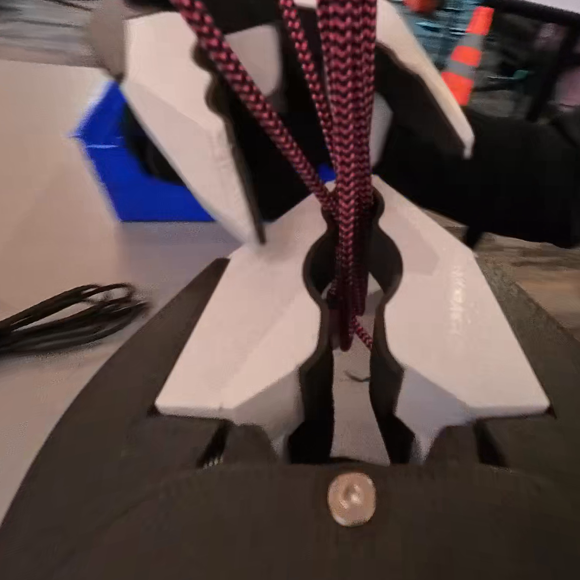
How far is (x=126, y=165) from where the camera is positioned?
0.364 meters

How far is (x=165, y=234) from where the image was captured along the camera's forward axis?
1.373 feet

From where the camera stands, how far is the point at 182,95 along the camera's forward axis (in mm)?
101

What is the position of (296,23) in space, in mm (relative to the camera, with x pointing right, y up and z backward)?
(1, 67, -90)

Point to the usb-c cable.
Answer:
[337, 6]

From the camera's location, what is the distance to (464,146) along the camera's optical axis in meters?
0.086

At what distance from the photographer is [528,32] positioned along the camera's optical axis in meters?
1.911

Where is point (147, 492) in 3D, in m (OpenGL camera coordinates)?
(-0.017, -0.024, -0.059)

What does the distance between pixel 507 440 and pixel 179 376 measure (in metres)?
0.054

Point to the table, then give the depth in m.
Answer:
(10, 261), 0.387 m

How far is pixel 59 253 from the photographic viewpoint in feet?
1.303

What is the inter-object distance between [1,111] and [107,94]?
0.250 metres

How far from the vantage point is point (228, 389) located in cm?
7.2

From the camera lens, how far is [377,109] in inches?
4.78
